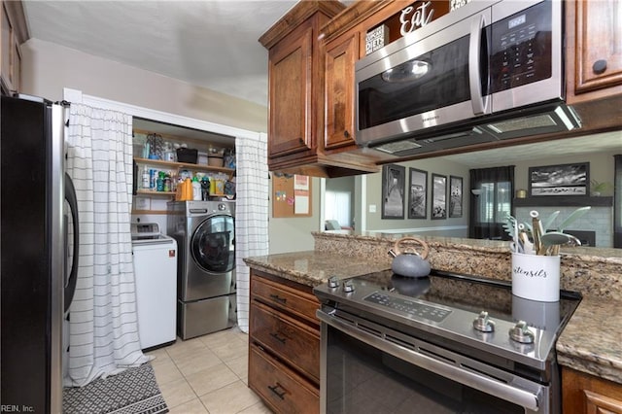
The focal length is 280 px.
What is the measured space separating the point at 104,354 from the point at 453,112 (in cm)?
294

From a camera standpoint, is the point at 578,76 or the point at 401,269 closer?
the point at 578,76

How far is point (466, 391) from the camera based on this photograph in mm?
808

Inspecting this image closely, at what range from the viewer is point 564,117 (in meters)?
1.02

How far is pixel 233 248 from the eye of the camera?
10.6 ft

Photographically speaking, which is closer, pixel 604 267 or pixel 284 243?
pixel 604 267

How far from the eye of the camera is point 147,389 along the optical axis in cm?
204

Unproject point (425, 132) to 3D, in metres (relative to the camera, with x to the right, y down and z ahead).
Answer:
(0.51, -0.33, 1.27)

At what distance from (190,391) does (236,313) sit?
3.94 ft

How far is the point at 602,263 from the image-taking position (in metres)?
1.07

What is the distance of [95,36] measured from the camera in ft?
6.84

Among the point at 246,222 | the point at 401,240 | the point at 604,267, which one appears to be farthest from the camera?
the point at 246,222

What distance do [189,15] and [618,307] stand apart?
2.57 meters

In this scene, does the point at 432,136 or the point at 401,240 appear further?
the point at 401,240

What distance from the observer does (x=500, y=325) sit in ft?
2.65

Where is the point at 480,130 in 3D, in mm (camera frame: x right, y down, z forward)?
(714, -321, 1190)

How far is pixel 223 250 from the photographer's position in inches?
124

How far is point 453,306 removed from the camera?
98 cm

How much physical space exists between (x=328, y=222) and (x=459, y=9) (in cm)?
333

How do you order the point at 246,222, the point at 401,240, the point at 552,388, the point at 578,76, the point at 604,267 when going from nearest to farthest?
the point at 552,388 < the point at 578,76 < the point at 604,267 < the point at 401,240 < the point at 246,222

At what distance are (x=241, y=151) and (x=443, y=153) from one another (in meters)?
2.15

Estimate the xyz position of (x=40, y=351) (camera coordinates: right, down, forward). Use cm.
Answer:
(-120, 64, 125)

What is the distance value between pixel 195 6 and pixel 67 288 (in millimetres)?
1864
